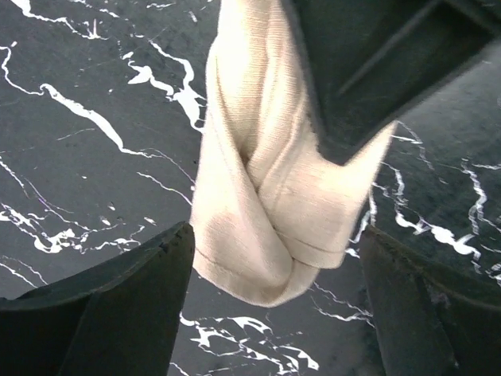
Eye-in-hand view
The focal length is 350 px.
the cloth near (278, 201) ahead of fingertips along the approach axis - 2.0 centimetres.
